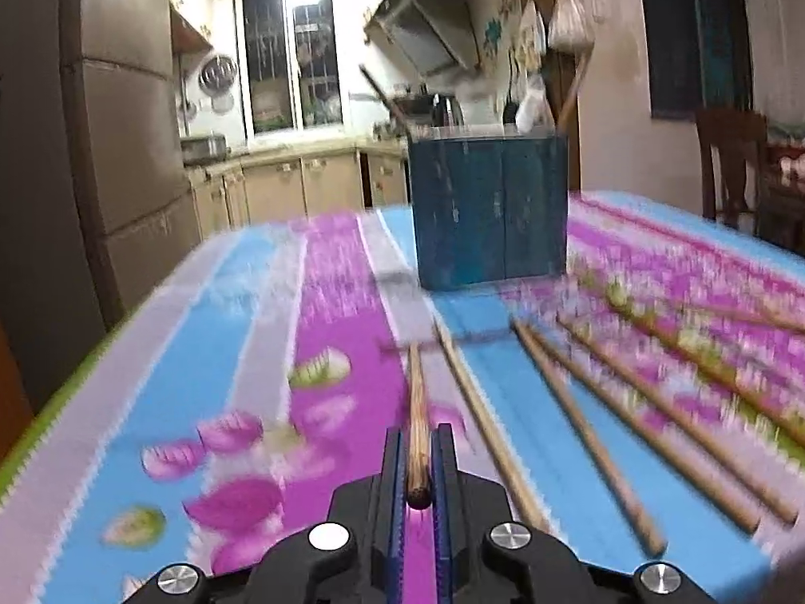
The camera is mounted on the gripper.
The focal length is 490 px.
Input: The grey fridge at pixel <34, 127> sits toward which compass direction, east or west, if this photo was taken with the camera level and looking south?
Output: east
Input: If the robot was trying to centre the grey fridge at pixel <34, 127>, did its aim overshoot to the left?
Output: no
